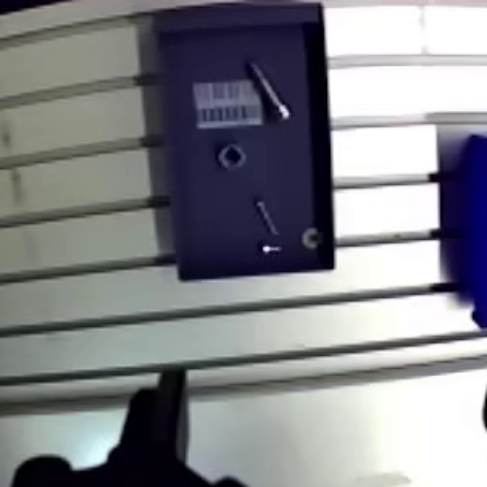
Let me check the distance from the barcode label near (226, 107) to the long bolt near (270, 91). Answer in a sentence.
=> The vector from the barcode label to the long bolt near (270, 91) has a length of 3.7 centimeters.
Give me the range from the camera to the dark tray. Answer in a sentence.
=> Relative to the camera, the dark tray sits at a depth of 49.1 centimeters.
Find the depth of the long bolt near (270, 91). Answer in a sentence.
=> The distance between the lens and the long bolt near (270, 91) is 44.7 centimeters.
